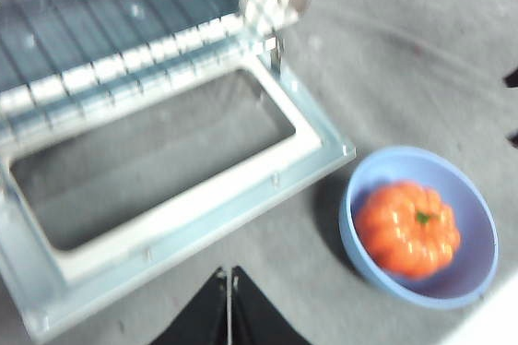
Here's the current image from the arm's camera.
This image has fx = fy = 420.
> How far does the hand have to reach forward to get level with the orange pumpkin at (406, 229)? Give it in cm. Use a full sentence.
The forward distance from the fingertips along the tool axis to the orange pumpkin at (406, 229) is 19.6 centimetres.
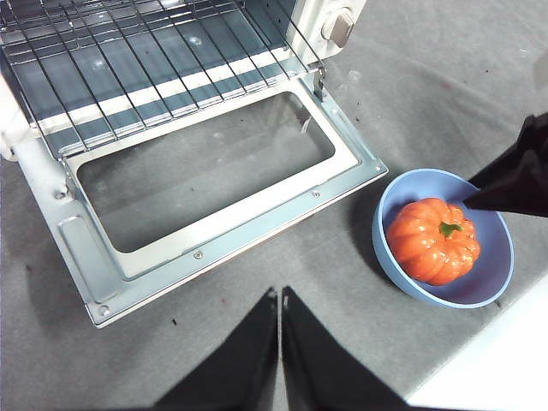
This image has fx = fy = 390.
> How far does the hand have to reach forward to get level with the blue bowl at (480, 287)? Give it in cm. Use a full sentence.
The forward distance from the fingertips along the tool axis to the blue bowl at (480, 287) is 20.6 centimetres.
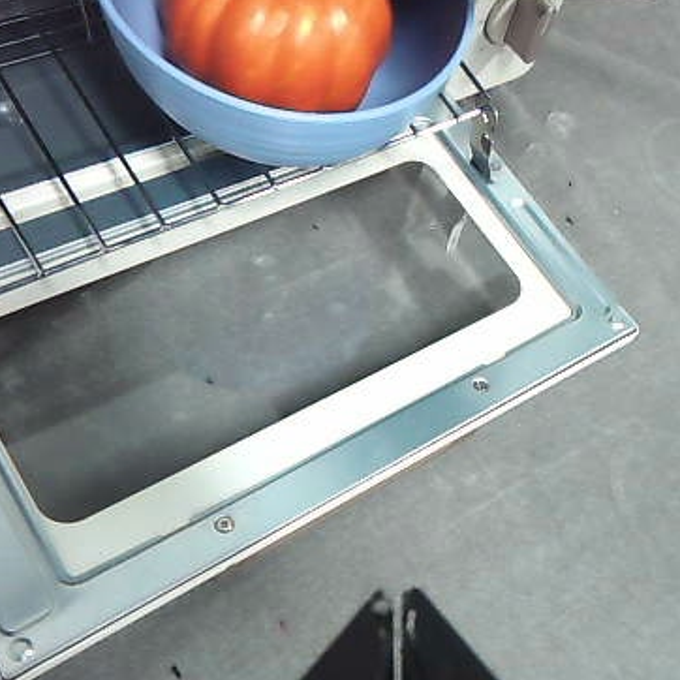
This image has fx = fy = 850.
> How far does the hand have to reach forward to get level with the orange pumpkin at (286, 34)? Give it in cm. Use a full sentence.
The forward distance from the fingertips along the tool axis to the orange pumpkin at (286, 34) is 20.4 centimetres.
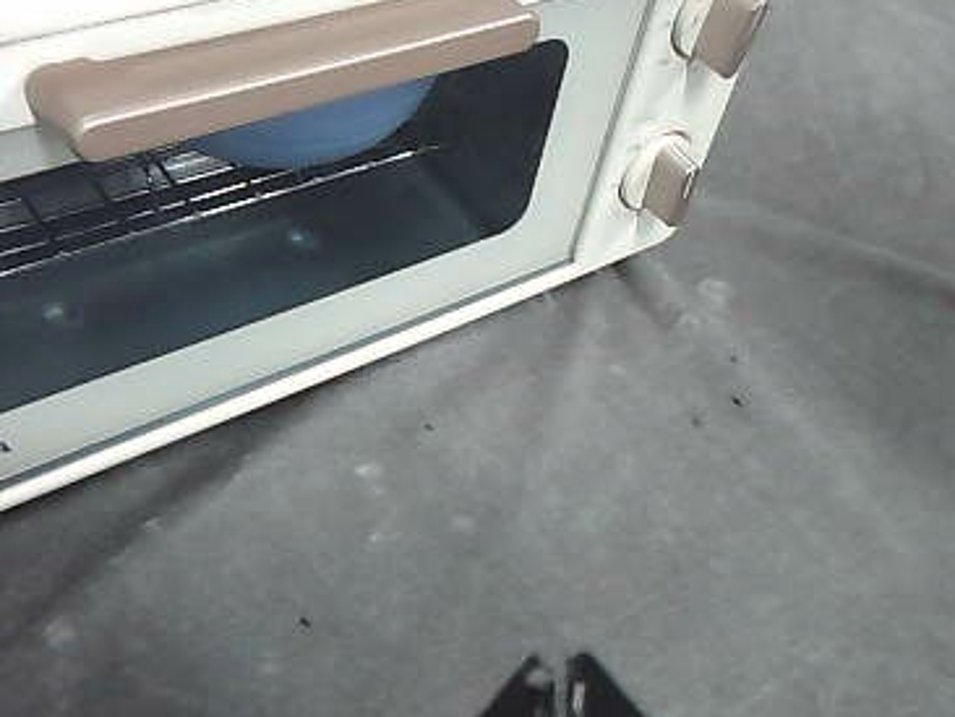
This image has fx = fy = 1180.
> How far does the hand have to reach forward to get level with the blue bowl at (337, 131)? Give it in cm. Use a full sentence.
The forward distance from the fingertips along the tool axis to the blue bowl at (337, 131) is 26.5 centimetres.
